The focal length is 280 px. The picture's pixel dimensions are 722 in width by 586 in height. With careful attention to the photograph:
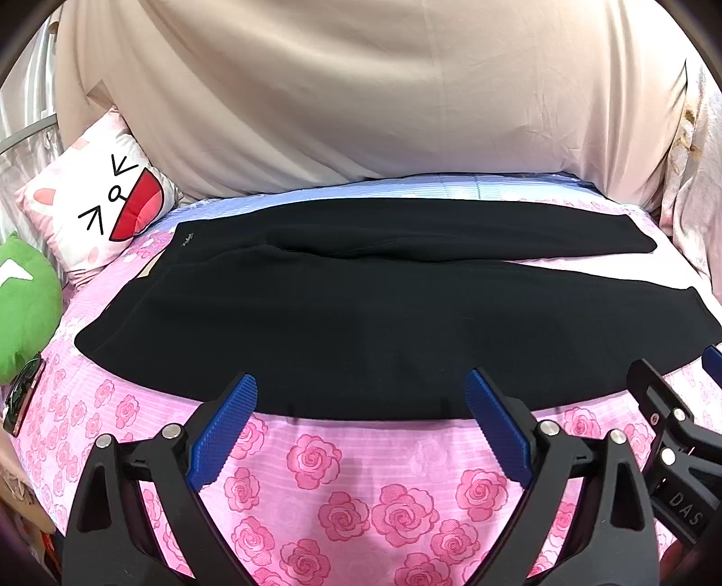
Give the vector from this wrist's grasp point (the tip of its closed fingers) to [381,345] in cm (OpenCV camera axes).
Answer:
(1.8, 0.5, 8.4)

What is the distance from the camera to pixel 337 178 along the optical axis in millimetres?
530

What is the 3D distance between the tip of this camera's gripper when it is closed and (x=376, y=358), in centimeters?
8.0

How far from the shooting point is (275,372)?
8.18 inches

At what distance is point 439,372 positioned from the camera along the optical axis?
193mm

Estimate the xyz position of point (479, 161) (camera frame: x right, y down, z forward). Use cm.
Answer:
(23.1, -25.5, 45.3)

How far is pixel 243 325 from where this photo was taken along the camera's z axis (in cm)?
24.3

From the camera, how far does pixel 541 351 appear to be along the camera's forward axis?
187mm

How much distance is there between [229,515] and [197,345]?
6.39 inches

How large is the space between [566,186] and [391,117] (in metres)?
0.427

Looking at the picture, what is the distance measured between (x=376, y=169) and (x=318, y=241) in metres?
0.276

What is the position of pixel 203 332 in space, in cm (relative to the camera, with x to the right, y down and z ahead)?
(-15.4, 3.8, 24.3)

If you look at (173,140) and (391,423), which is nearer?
(391,423)

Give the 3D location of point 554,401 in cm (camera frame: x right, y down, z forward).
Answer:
(14.5, 8.0, 15.8)

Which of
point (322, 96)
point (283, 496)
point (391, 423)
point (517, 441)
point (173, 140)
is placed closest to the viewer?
point (517, 441)

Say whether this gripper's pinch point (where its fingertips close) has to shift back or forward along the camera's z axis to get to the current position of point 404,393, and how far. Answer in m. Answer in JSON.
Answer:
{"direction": "forward", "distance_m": 0.055}

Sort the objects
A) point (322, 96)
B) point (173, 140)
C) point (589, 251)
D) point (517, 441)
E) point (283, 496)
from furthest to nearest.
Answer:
point (173, 140), point (322, 96), point (589, 251), point (283, 496), point (517, 441)

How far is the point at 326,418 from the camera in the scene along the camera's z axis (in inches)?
7.09

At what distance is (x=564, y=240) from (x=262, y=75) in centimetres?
51.1

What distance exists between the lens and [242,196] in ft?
1.920

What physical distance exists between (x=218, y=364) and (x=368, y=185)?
44.5 centimetres

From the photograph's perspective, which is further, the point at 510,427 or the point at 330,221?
the point at 330,221

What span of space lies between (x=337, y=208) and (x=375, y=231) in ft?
0.309

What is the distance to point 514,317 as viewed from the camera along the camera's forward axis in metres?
0.214

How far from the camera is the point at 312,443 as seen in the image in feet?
0.553

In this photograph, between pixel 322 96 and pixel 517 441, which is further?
pixel 322 96

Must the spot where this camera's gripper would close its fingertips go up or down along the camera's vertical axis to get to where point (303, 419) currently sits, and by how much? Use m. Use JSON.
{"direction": "down", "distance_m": 0.056}
